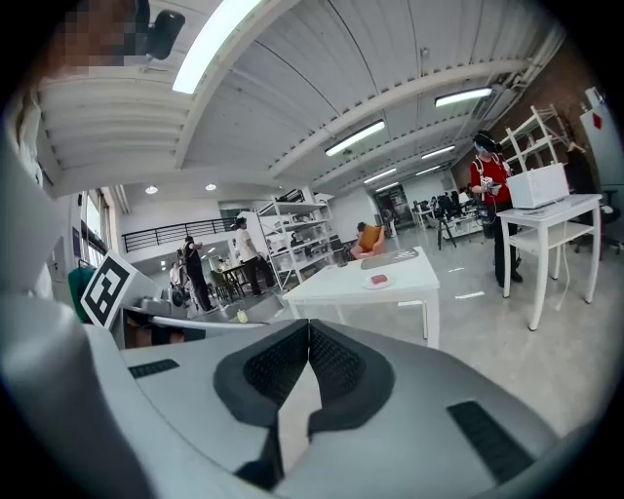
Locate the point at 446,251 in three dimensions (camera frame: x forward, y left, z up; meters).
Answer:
(2.333, -2.716, -0.086)

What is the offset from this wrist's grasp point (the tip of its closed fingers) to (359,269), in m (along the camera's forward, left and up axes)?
(0.819, -0.326, -0.089)

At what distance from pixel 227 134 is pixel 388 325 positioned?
10.751ft

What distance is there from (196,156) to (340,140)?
252.1 centimetres

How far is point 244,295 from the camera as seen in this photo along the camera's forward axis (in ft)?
10.981

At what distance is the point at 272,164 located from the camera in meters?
3.026

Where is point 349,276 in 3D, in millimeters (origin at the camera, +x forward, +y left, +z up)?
(863, -237, -173)

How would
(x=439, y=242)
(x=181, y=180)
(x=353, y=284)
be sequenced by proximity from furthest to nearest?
1. (x=439, y=242)
2. (x=181, y=180)
3. (x=353, y=284)

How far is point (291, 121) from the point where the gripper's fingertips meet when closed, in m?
2.795

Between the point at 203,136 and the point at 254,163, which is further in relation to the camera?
the point at 254,163

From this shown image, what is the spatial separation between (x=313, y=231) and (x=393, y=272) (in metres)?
2.666

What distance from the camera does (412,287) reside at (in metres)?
0.475

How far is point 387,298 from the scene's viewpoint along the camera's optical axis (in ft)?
1.771

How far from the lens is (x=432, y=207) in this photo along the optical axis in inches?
179.99

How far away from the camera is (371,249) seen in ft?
9.574

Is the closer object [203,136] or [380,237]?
[203,136]

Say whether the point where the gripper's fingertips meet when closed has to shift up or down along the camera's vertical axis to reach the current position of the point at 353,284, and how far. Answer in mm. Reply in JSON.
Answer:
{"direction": "down", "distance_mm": 134}

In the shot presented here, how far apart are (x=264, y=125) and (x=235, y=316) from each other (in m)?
3.121

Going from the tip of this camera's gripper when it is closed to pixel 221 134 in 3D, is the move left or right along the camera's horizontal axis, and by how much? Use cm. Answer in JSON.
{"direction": "left", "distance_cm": 132.5}

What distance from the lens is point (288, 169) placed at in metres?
3.513

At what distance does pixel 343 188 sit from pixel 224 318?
5517mm

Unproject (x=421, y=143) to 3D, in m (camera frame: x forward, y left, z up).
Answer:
(3.388, -3.494, 3.263)

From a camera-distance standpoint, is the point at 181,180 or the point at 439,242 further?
the point at 439,242

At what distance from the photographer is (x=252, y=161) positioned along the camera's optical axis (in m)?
2.667

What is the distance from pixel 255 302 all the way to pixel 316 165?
3.712 metres

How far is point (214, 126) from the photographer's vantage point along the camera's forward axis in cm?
148.3

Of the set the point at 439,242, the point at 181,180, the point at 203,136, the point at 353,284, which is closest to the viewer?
the point at 353,284
